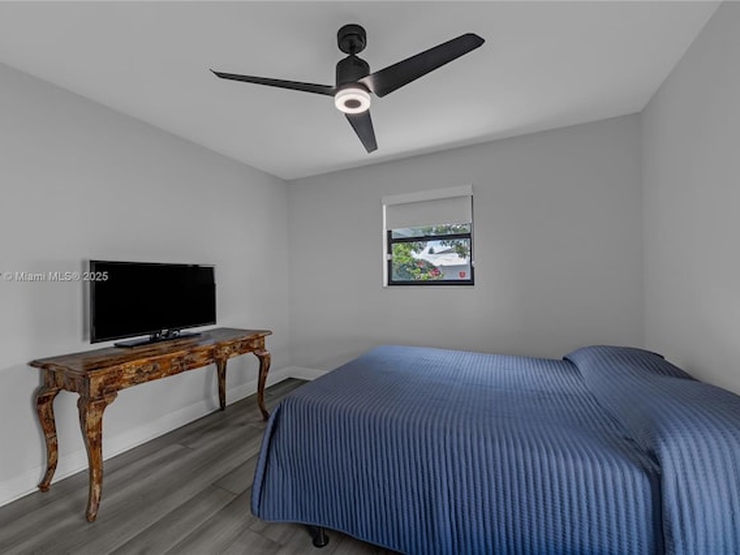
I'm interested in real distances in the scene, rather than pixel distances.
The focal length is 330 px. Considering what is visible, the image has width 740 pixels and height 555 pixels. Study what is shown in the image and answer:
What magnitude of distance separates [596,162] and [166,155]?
3635mm

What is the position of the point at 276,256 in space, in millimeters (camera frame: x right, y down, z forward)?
(-1151, -264, 4026)

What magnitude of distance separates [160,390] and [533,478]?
2.76m

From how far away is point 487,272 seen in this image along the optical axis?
10.5ft

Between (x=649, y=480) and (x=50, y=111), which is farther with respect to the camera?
(x=50, y=111)

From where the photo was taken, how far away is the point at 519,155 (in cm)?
309

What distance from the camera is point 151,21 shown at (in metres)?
1.60

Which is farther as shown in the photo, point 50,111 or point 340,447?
point 50,111

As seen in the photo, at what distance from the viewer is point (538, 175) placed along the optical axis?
3024mm

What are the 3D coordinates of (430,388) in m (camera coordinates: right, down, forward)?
(0.33, 0.62, 1.86)

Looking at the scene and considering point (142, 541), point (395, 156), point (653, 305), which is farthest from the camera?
point (395, 156)

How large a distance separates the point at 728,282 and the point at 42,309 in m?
3.78

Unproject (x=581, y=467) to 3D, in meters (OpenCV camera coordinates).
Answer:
(0.73, 0.66, 1.18)

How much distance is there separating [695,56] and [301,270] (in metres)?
3.66

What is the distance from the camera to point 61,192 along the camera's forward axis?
2.11 meters

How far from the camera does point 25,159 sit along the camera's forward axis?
1.95 metres

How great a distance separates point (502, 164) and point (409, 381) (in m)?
2.26

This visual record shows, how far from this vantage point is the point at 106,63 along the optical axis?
189 centimetres

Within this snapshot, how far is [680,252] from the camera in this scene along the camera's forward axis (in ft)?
6.92

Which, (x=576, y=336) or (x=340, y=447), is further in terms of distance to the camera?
(x=576, y=336)

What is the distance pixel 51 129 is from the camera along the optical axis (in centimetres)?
208

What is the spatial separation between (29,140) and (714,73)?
3.82m

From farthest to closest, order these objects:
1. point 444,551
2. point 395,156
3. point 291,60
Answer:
point 395,156
point 291,60
point 444,551
